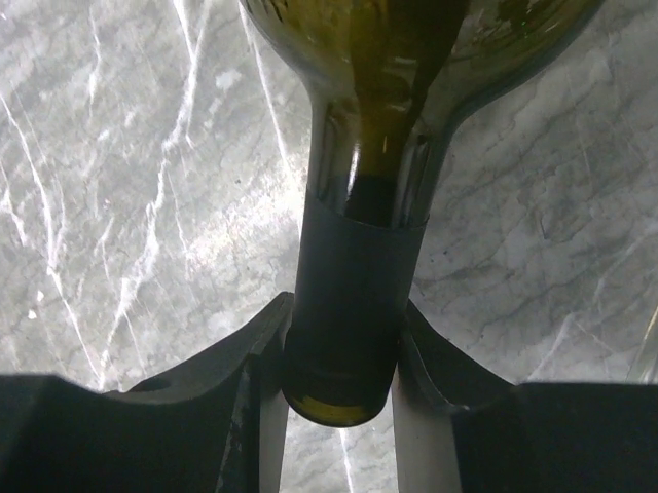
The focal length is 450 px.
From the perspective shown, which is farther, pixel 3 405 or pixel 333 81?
pixel 333 81

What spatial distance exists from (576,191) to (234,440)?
11.5cm

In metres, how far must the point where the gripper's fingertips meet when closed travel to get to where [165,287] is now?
0.071

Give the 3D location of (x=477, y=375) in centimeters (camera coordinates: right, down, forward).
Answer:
(2.7, 2.3, 7.8)

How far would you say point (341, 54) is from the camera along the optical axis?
77 mm

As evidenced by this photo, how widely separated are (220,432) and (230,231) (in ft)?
0.321

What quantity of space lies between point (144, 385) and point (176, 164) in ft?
0.331

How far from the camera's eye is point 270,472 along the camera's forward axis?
0.107m

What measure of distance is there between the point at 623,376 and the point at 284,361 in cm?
11.2

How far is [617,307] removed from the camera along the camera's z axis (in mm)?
134

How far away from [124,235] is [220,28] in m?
0.083

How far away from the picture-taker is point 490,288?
14.3 cm

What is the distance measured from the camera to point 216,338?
0.574ft

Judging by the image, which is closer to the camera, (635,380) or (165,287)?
(635,380)

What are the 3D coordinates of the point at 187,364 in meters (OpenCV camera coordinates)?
(-0.027, 0.023, 0.088)

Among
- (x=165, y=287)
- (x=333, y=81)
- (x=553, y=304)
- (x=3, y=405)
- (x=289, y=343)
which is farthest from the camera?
(x=165, y=287)

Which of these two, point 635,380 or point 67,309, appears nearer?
point 635,380

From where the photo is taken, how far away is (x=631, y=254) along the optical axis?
12.9cm

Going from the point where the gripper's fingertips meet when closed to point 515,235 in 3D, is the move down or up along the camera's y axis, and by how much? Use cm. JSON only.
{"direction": "up", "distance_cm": 2.1}

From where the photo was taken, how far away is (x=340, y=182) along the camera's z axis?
0.089m

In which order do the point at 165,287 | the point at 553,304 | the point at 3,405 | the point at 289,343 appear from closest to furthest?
the point at 3,405 < the point at 289,343 < the point at 553,304 < the point at 165,287

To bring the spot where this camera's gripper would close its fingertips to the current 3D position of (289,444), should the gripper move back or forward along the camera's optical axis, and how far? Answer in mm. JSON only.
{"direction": "forward", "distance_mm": 31}

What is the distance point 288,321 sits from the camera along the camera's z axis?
0.397 feet

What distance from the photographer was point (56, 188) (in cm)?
17.4

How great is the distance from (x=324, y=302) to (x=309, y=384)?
24 mm

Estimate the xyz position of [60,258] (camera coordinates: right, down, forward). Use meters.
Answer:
(-0.106, 0.005, 0.182)

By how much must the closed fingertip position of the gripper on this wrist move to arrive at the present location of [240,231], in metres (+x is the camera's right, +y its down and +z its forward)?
(-0.036, -0.023, 0.010)
